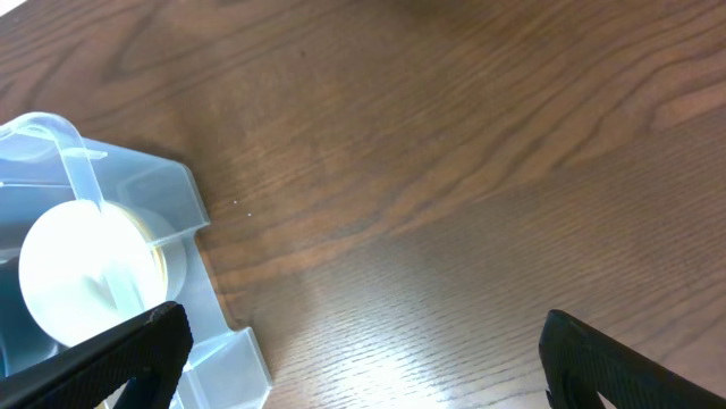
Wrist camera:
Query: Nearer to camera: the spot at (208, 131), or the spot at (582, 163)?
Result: spot at (582, 163)
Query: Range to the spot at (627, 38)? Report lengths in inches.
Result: 11.0
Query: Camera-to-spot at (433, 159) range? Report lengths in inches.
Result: 12.1
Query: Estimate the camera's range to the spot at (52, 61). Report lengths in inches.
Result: 14.2
